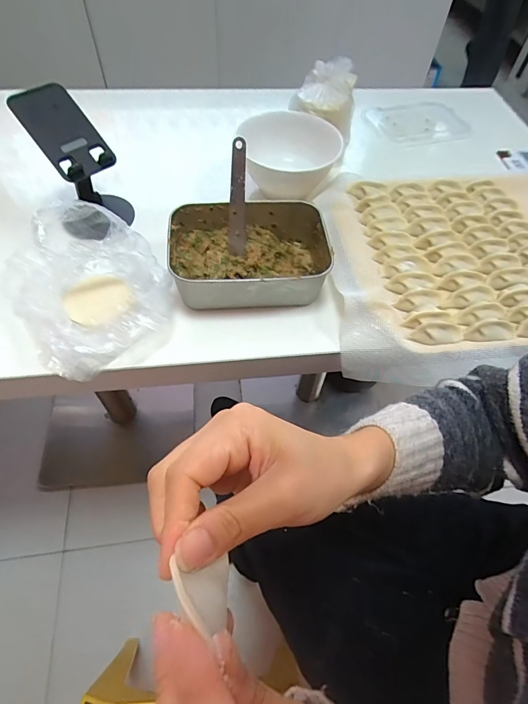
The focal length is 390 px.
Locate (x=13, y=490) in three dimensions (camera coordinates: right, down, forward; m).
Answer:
(-0.665, 0.368, 1.044)

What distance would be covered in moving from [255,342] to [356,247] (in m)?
0.19

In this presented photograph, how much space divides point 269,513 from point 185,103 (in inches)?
33.93

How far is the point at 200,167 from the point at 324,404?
2.384 feet

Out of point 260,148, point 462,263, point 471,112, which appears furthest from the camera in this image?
point 471,112

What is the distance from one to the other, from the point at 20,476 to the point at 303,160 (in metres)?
1.06

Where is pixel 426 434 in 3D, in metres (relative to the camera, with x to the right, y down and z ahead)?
(0.117, 0.059, 0.282)

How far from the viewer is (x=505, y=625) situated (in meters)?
0.28

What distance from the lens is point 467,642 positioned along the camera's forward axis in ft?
1.16

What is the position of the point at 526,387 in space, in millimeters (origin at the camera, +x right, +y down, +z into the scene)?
(203, 27, 303)

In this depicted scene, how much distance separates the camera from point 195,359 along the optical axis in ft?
1.36

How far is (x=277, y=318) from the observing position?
456 mm

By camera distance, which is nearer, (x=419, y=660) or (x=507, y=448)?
(x=507, y=448)

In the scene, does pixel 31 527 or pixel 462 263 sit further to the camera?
pixel 31 527

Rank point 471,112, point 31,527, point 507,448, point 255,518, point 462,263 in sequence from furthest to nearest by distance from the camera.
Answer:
point 31,527 → point 471,112 → point 462,263 → point 507,448 → point 255,518

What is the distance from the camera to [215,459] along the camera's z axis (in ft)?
0.60

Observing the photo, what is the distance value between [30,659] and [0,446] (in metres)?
0.53

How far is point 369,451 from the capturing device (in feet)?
0.77

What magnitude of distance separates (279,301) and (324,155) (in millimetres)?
269

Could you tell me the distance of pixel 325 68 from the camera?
59.0 cm

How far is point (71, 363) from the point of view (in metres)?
0.37

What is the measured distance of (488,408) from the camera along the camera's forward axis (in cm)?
32.2
